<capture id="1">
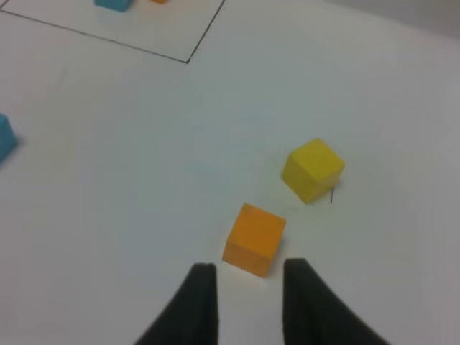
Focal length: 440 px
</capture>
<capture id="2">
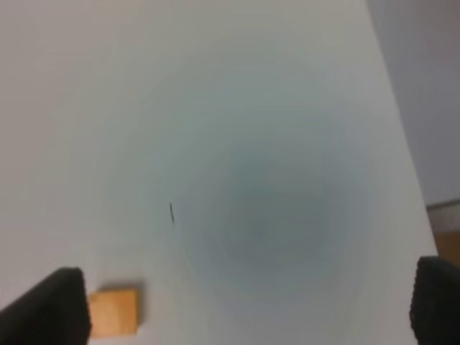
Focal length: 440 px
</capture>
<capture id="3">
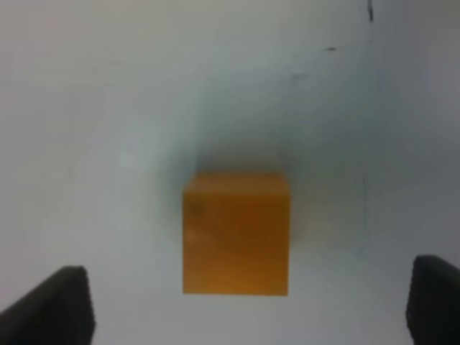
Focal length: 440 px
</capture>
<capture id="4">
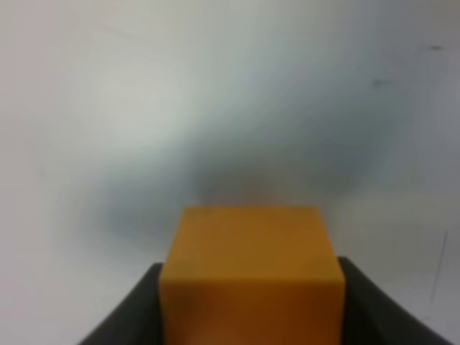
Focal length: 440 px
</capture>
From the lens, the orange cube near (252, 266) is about 11.0 centimetres away.
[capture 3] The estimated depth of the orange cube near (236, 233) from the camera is 15.8 centimetres.
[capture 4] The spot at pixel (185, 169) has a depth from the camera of 14.2 centimetres.
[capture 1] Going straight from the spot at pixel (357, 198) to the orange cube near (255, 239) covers 14.4 centimetres.
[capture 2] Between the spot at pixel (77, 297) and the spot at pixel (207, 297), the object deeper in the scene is the spot at pixel (207, 297).
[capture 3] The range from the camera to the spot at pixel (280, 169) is 19.5 centimetres.
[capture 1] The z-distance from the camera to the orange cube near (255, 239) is 35.9 centimetres.
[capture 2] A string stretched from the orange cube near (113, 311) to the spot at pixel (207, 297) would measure 9.4 centimetres.
